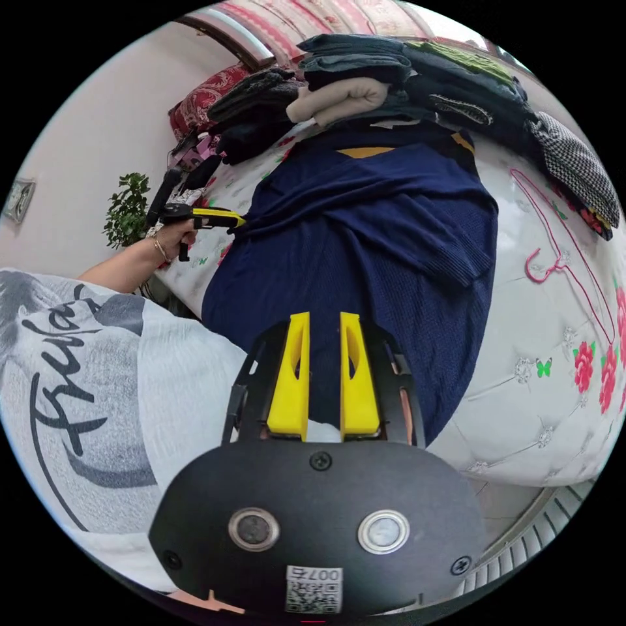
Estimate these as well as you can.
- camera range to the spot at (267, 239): 366 millimeters
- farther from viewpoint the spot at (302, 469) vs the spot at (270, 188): the spot at (270, 188)
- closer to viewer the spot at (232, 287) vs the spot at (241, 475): the spot at (241, 475)
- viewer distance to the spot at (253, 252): 375 millimeters
